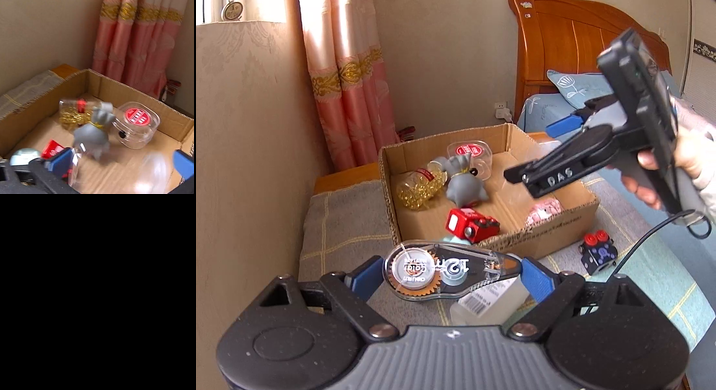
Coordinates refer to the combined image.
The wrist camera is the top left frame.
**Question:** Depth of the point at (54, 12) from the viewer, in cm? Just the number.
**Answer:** 40.1

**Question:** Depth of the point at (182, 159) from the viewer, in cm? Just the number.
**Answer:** 10.2

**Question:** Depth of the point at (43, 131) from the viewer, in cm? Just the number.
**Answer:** 28.0

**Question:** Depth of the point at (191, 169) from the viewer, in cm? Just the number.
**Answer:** 8.8

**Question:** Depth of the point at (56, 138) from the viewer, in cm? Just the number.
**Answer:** 27.0

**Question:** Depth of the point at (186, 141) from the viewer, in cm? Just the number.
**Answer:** 26.5

